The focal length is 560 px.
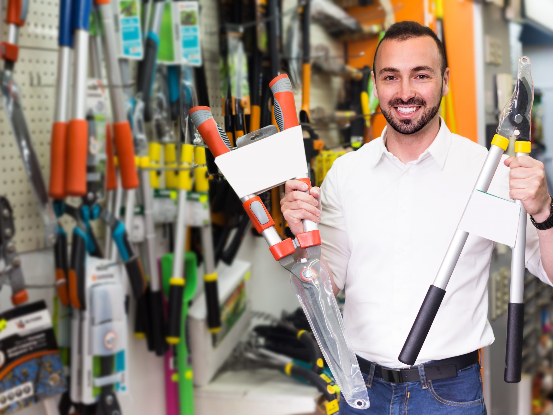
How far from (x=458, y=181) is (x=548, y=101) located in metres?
3.18

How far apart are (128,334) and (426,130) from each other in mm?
1236

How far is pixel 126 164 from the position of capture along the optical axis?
1.57 m

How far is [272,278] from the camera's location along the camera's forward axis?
2092 millimetres

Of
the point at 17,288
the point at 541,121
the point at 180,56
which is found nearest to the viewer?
the point at 17,288

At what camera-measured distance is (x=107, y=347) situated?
4.87ft

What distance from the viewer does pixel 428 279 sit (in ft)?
3.55

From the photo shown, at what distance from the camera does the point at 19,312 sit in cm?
141

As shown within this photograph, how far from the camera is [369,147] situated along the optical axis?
118 centimetres

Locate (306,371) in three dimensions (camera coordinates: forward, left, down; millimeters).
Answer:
(1737, -94, 510)

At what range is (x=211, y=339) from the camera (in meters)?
1.91

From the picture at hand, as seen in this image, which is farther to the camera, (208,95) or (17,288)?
(17,288)

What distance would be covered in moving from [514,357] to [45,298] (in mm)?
1209

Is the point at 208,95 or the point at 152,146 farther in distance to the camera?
the point at 152,146

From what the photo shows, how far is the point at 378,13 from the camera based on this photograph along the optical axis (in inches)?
70.8

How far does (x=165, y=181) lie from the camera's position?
1934 mm

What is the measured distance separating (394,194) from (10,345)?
0.98m

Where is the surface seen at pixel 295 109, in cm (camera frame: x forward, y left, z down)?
(92, -3, -16)

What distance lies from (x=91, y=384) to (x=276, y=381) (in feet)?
2.16

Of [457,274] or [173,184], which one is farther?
[173,184]

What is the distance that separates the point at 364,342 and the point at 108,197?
88 cm

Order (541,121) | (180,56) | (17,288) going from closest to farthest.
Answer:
(17,288) < (180,56) < (541,121)

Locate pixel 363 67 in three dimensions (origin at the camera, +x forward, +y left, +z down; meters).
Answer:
(1.45, -0.23, -0.36)
